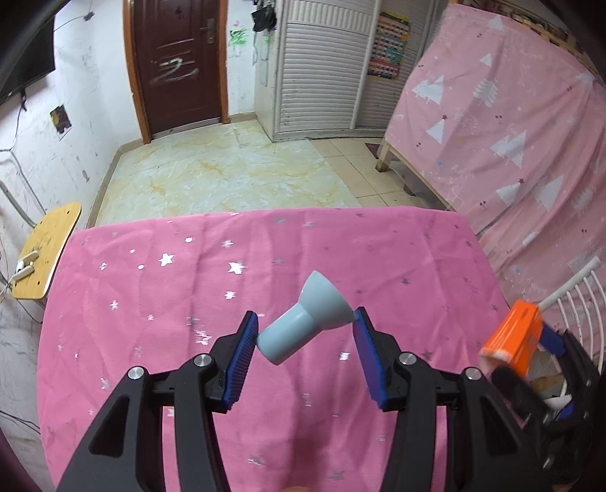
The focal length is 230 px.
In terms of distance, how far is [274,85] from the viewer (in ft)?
4.408

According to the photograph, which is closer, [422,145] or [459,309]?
[459,309]

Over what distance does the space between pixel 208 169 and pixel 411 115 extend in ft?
4.706

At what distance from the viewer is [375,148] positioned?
1.890 m

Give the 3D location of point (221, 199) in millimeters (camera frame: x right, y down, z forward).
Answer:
(-504, -358, 1322)

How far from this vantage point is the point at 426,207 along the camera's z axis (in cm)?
141.8

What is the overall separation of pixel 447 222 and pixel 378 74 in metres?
2.007

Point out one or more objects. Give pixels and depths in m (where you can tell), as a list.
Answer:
- pink star-patterned tablecloth [152,303]: 0.176 m
- wooden stool [46,250]

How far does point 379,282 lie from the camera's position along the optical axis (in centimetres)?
21.6

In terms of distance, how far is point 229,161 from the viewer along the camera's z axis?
5.105 ft

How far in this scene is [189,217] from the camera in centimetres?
23.4

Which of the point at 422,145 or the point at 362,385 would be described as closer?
the point at 362,385

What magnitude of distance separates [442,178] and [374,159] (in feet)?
2.475

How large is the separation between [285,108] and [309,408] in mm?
1872

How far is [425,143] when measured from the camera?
1.160 metres

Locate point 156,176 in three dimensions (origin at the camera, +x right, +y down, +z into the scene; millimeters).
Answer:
(-1110, -609, 1411)

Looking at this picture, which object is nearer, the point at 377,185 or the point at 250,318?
the point at 250,318

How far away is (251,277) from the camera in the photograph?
0.204m
